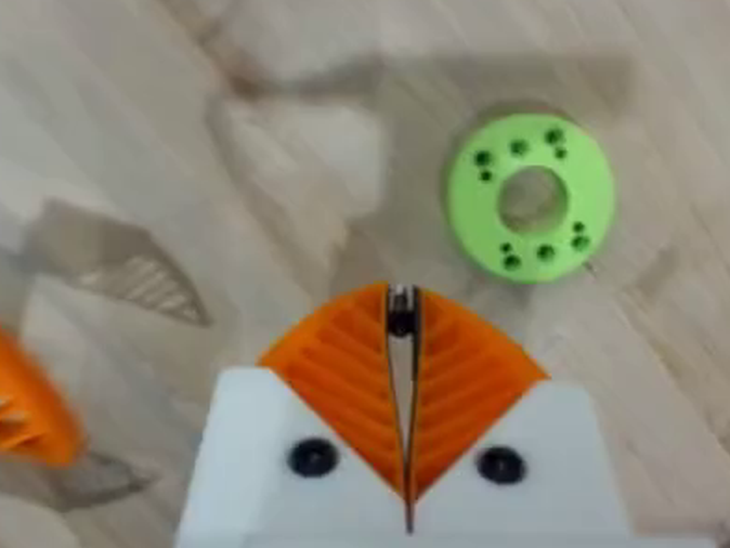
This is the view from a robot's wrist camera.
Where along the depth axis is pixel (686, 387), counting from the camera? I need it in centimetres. 40.1cm
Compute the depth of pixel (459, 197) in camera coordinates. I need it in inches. 13.9in
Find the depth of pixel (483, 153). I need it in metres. 0.354m
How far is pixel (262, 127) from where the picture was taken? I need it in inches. 14.3in
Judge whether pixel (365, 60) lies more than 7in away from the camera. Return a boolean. true
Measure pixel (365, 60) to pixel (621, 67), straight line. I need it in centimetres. 13.6cm
